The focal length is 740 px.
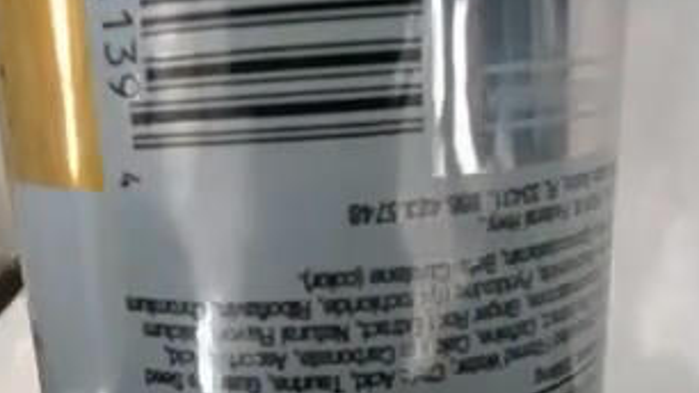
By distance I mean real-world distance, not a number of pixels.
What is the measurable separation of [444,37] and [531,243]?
0.66 inches

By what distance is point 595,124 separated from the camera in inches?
2.44

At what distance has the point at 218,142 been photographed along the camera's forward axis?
5.1 cm

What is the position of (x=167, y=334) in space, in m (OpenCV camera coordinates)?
(-0.013, 0.010, 0.052)

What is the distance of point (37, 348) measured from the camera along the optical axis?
0.204ft

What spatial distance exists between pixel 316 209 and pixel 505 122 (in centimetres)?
1.5

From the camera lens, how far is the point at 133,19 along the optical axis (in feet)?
0.165

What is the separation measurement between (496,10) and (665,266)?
0.437 ft

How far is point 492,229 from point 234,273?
1.9 cm

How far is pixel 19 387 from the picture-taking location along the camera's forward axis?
0.273 m

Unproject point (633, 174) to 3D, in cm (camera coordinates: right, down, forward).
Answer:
(5.7, -0.4, 16.2)

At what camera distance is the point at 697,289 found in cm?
17.2

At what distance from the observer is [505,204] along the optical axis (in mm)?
56

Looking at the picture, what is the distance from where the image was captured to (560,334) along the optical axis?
6.1 cm

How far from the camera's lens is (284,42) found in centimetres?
5.0

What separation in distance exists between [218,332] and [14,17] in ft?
0.094

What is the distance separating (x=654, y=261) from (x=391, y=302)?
134mm

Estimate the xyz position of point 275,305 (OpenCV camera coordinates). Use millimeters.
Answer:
(-5, 8, 51)
